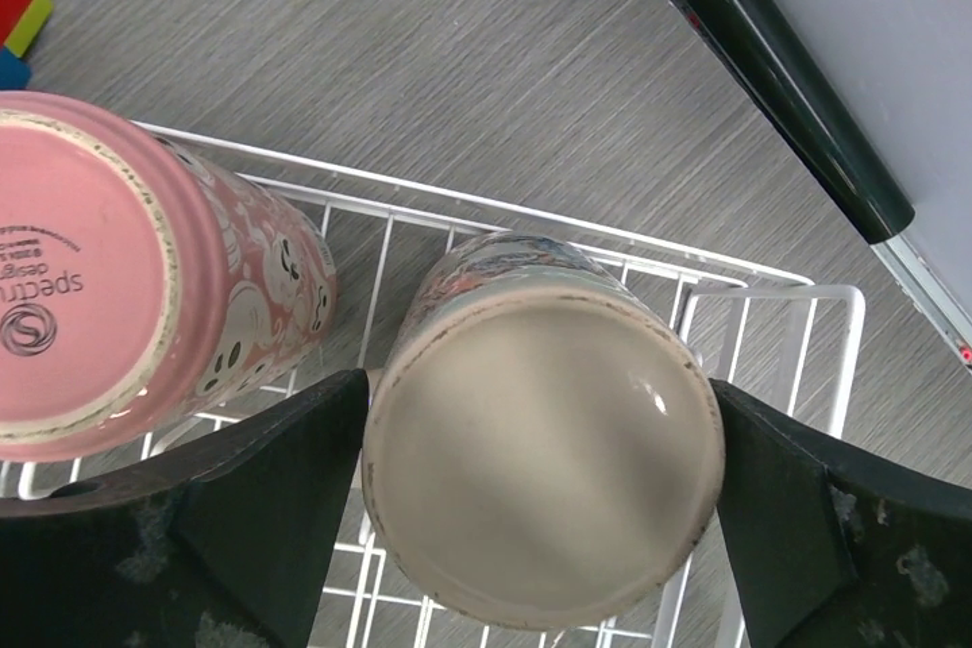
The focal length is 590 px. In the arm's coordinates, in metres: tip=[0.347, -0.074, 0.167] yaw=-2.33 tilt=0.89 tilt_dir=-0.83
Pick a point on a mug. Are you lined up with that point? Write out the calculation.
Mug: pixel (543, 442)
Spot straight below the gripper: (528, 391)
Offset right in the picture ≈ 0.001 m
Offset up in the picture ≈ -0.006 m
Picture right, in the arm's axes = (cos(yaw), sin(yaw)) = (cos(-2.33), sin(-2.33)) = (-0.688, -0.725)
Picture up, in the arm's axes = (-sin(yaw), cos(yaw)) = (0.725, -0.688)
Move = offset right × picture right + offset up × picture up = 0.001 × (-0.688, -0.725) + (-0.006) × (0.725, -0.688) = (-0.005, 0.003) m
Target = tip + move = (0.347, -0.074) + (-0.005, 0.003) = (0.342, -0.071) m
Length of the move = √((-0.005)² + 0.003²) = 0.006 m
Lined up (within 0.02 m)? 0.006 < 0.02, so yes
